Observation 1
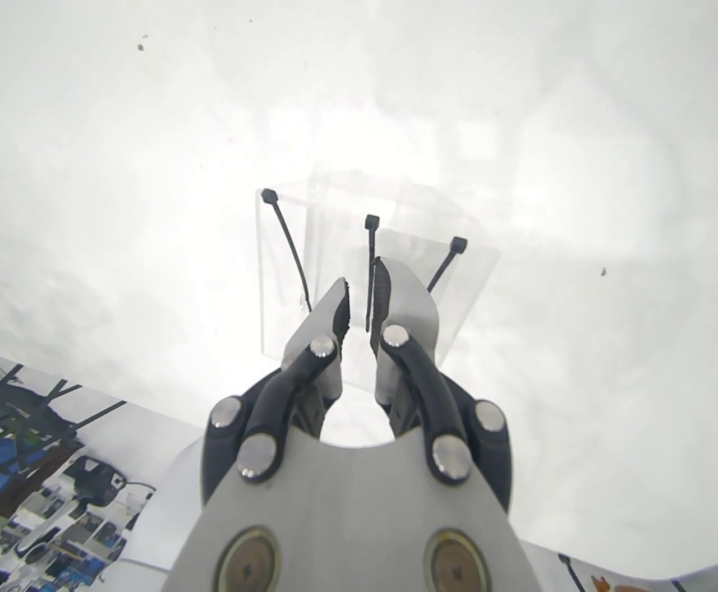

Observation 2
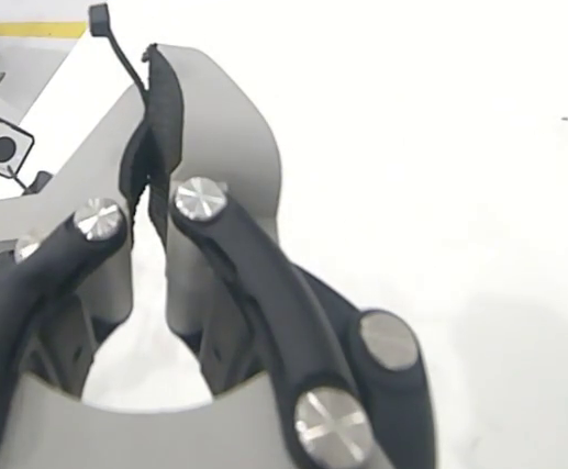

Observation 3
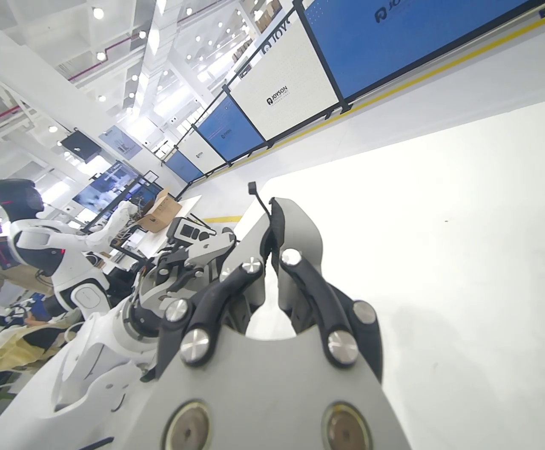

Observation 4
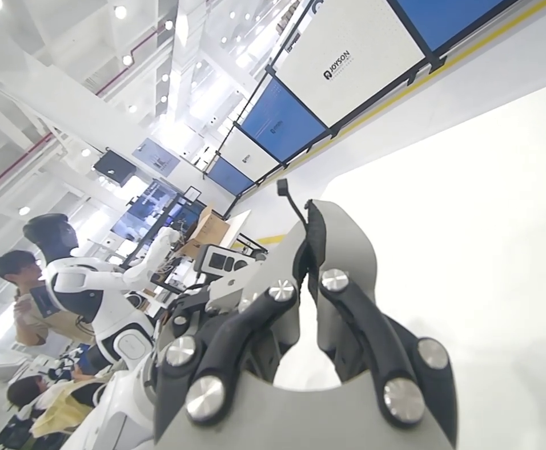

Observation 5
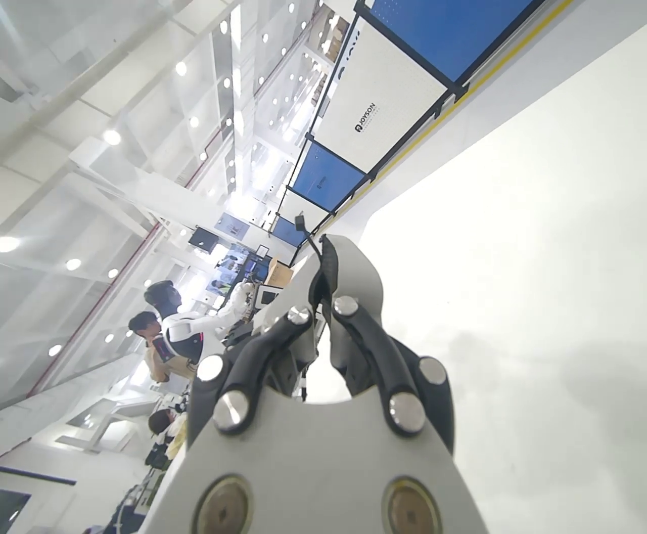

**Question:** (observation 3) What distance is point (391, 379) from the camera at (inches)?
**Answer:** 8.0

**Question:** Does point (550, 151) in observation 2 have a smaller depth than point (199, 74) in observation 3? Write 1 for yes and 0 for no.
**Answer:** 1

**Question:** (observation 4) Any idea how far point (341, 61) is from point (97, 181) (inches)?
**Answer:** 197.6

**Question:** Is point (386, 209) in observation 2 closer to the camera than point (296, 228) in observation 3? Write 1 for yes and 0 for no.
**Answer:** 0

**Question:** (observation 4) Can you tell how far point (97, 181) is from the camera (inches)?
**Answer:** 213.8

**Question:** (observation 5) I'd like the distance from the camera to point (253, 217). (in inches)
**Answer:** 239.4

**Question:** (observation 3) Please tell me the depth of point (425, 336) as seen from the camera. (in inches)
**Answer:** 8.3

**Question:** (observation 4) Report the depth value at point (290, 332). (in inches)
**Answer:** 3.4

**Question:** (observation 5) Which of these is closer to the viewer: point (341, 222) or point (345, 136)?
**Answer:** point (345, 136)

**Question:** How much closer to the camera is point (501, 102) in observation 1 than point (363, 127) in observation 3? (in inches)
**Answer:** 65.1

